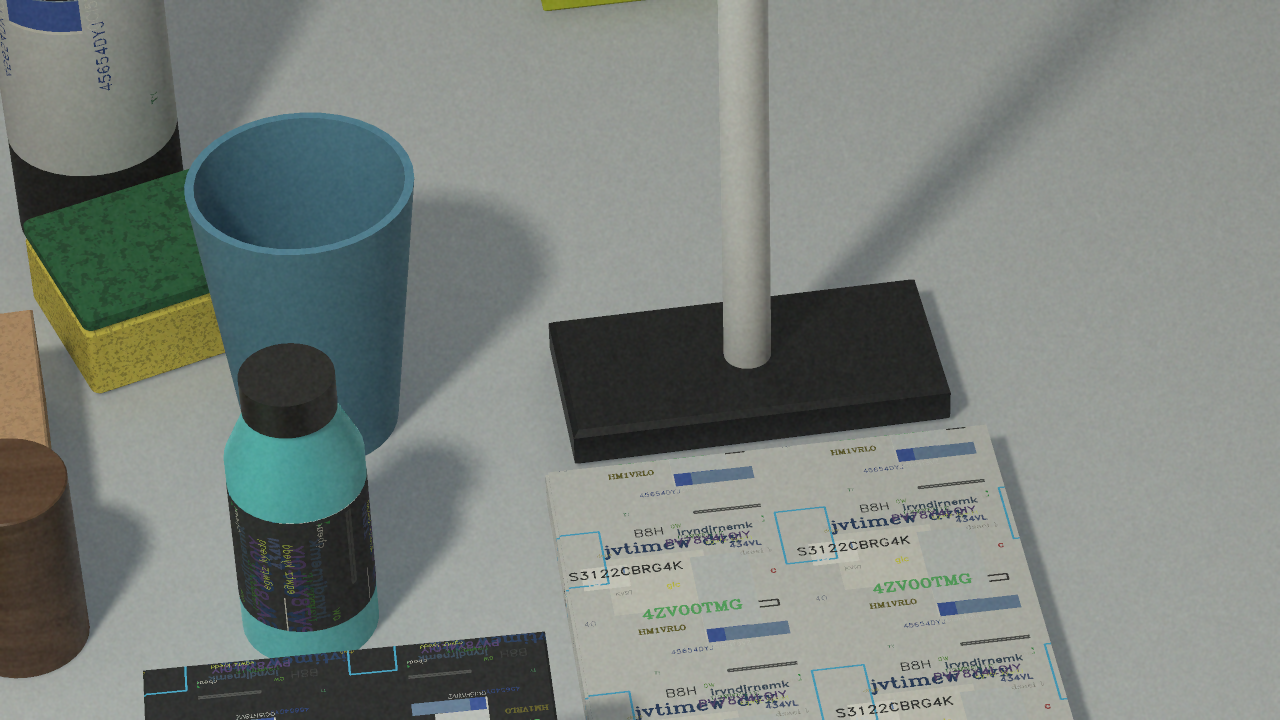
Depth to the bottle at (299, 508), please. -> 138 cm
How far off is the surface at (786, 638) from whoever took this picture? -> 141 cm
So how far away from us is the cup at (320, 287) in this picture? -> 143 cm
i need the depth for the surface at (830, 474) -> 146 cm
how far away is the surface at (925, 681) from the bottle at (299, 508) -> 20 cm
